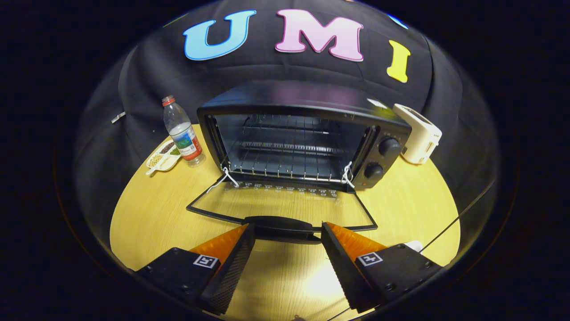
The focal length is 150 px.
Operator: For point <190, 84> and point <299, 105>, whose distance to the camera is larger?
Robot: point <190, 84>
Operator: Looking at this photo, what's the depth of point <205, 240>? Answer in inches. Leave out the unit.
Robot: 8.1
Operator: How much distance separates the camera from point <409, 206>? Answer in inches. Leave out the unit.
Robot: 10.3
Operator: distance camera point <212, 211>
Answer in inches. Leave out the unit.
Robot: 9.8
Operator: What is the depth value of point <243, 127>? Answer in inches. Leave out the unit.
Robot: 13.7
